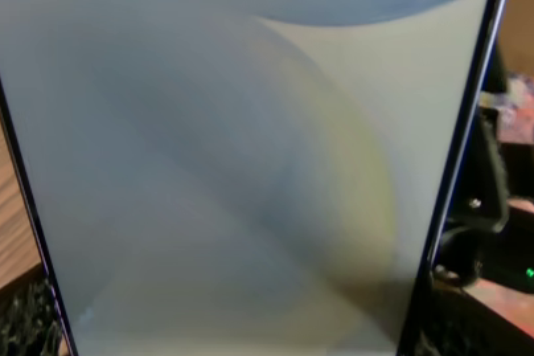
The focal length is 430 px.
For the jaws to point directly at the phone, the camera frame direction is up.
